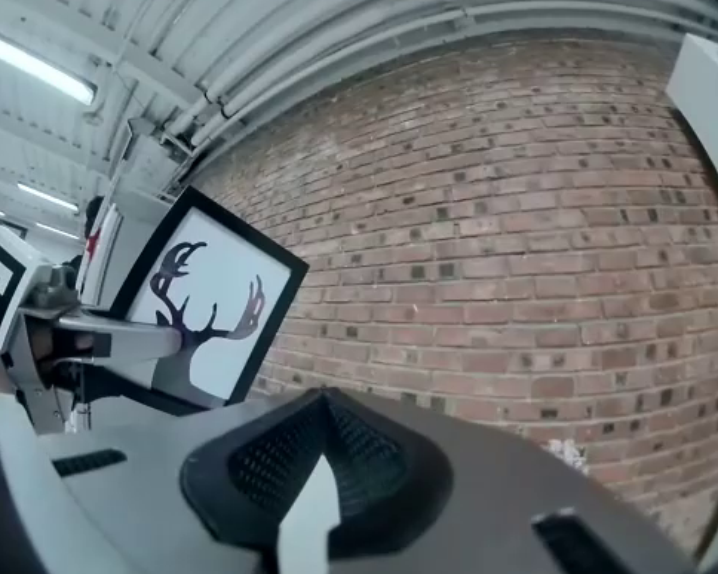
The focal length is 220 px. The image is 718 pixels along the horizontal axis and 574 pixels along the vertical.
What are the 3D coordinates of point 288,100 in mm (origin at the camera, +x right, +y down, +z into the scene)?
(-429, -1244, 1157)

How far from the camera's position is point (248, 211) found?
1.08m

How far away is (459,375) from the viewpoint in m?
0.53

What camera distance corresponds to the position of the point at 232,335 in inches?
7.09

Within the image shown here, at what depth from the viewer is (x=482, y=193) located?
1.932 feet

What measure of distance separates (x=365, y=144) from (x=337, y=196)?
25.7cm

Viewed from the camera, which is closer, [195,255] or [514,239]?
[195,255]

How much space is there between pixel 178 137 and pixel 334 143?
1.56 m

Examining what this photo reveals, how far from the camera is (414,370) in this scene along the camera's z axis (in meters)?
0.58

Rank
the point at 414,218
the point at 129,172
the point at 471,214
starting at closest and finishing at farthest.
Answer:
the point at 471,214
the point at 414,218
the point at 129,172

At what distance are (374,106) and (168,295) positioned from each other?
112.0cm

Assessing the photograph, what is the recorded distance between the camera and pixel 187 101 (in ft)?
3.63

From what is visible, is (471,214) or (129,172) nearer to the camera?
(471,214)

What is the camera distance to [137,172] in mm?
1556

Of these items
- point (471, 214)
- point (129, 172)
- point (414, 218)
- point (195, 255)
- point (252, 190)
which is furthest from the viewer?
point (129, 172)

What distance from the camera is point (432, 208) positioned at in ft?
2.13

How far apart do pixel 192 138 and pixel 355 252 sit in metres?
1.80

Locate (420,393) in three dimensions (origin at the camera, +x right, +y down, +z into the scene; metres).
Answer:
(0.166, 0.278, 0.557)

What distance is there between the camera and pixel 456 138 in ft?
2.15

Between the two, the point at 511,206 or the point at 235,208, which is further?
the point at 235,208

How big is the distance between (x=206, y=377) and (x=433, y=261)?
0.59 metres

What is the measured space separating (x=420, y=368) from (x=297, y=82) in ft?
5.21

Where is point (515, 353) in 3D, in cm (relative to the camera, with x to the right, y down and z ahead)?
(37.8, 16.0, 48.3)
